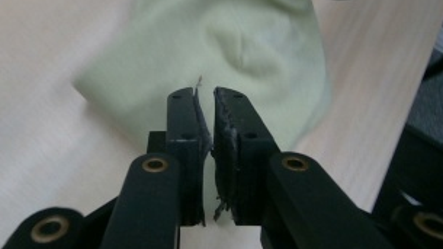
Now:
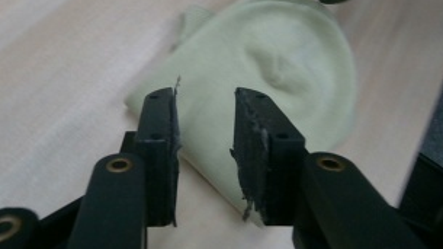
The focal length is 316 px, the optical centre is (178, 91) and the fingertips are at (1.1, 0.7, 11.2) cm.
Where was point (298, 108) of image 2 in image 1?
[264, 93]
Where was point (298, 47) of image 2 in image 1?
[265, 27]
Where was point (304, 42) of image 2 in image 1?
[272, 22]
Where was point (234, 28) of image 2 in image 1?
[195, 8]
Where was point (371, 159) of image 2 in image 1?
[350, 142]
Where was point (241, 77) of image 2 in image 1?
[203, 61]
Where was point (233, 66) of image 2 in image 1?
[193, 49]
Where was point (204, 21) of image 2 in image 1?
[162, 0]
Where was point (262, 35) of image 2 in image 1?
[225, 15]
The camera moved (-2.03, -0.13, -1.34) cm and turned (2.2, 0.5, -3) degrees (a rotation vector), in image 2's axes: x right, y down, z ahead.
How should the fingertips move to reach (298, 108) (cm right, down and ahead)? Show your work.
In image 1: (264, 93)
Lens distortion: small
With the camera's turn undone = (264, 93) rotated by (-2.2, -0.5, 3) degrees = (261, 110)
Disparity in x = 261 - 298 = -37 px
Pixels from centre = 261 - 178 = 83 px
Depth = (focal length × move right - pixels from centre × move ahead) / disparity = (316 × (-2.03) - 83 × (-1.34)) / (-37) = (-641.48 - (-111.22)) / (-37) = -530.26 / (-37) = 14.3 cm
Right of the camera = (x - centre x) × depth / focal length = (298 - 178) × 14.3 / 316 = 5.4 cm
Down from the camera = (y - centre y) × depth / focal length = (108 - 91) × 14.3 / 316 = 0.8 cm
From the fingertips = (right, down, depth) - fingertips = (5.4, 0.8, 14.3) - (1.1, 0.7, 11.2) = (4.3, 0.1, 3.1) cm
Between the fingers? no
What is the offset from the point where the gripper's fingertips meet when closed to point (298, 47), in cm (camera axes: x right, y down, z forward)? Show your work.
In image 1: (265, 27)
Lens distortion: small
With the camera's turn undone = (265, 27) rotated by (-2.2, -0.5, 3) degrees = (264, 44)
Disparity in x = 264 - 298 = -34 px
Pixels from centre = 264 - 178 = 86 px
Depth = (focal length × move right - pixels from centre × move ahead) / disparity = (316 × (-2.03) - 86 × (-1.34)) / (-34) = (-641.48 - (-115.24)) / (-34) = -526.24 / (-34) = 15.5 cm
Right of the camera = (x - centre x) × depth / focal length = (298 - 178) × 15.5 / 316 = 5.9 cm
Down from the camera = (y - centre y) × depth / focal length = (47 - 91) × 15.5 / 316 = -2.2 cm
From the fingertips = (right, down, depth) - fingertips = (5.9, -2.2, 15.5) - (1.1, 0.7, 11.2) = (4.8, -2.9, 4.3) cm
Between the fingers? no
